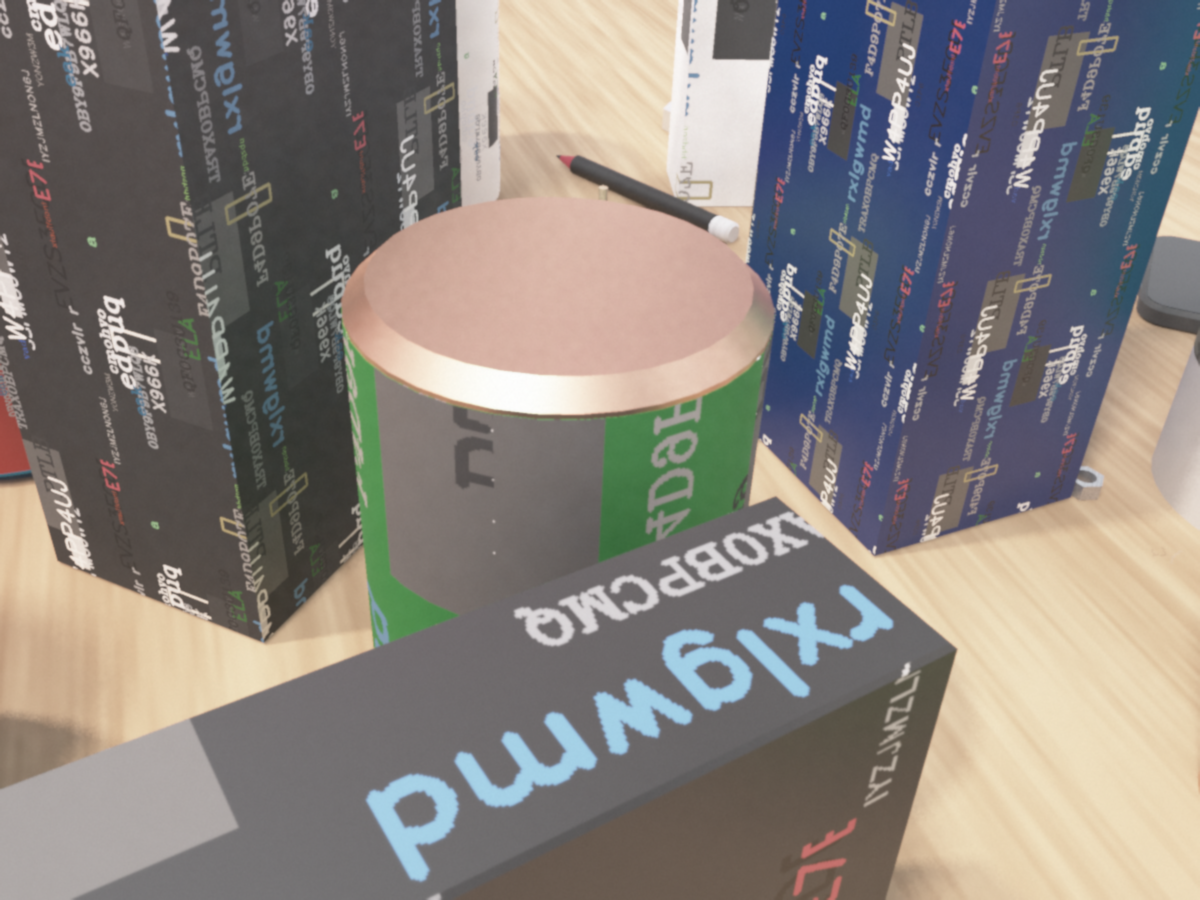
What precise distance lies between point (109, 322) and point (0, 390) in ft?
0.283

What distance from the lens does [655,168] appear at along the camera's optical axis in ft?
1.754

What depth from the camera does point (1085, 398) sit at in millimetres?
320

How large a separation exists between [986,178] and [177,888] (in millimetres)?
215

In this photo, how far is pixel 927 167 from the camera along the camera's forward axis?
266mm

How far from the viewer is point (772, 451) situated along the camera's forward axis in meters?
0.356

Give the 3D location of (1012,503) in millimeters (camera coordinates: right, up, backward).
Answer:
(114, -15, -332)

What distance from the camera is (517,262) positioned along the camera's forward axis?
0.685 ft

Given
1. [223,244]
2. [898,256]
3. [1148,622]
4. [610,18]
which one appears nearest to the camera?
[223,244]

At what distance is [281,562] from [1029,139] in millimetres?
193

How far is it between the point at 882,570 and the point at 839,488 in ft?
0.084

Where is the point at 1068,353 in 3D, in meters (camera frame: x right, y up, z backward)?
(0.119, 0.025, -0.307)

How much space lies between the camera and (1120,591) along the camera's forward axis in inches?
12.28

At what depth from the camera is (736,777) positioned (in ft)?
0.466

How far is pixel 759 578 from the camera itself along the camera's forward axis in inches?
6.48

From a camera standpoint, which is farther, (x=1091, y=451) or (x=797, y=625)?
(x=1091, y=451)
